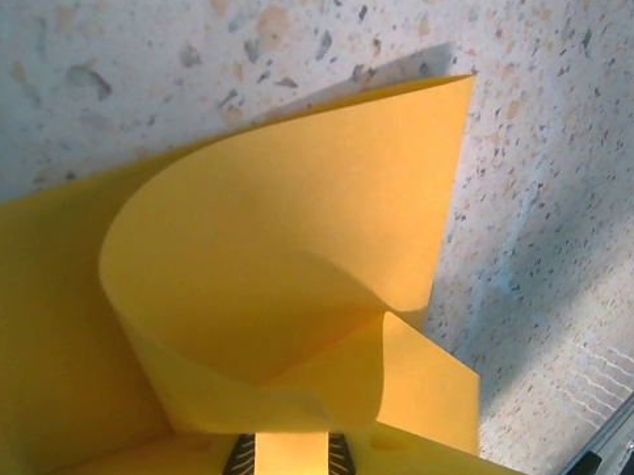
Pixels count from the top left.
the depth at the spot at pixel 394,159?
8.5 centimetres

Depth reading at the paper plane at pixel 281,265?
7.8 centimetres

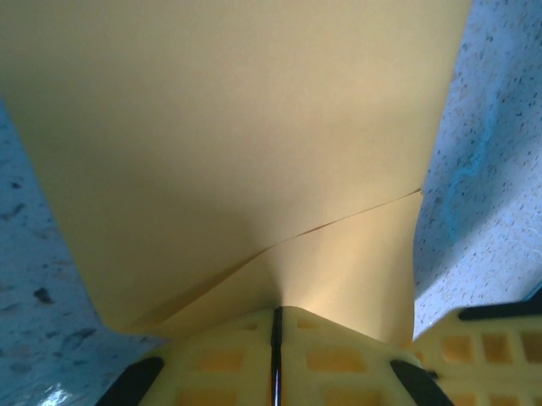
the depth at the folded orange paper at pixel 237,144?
6.3 centimetres

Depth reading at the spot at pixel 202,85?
5.5 centimetres

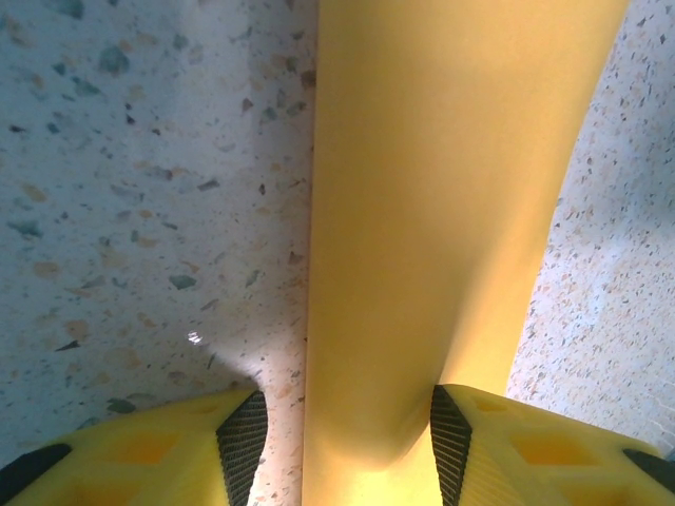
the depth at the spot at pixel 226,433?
7.2 centimetres

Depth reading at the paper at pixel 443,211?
8.7 centimetres

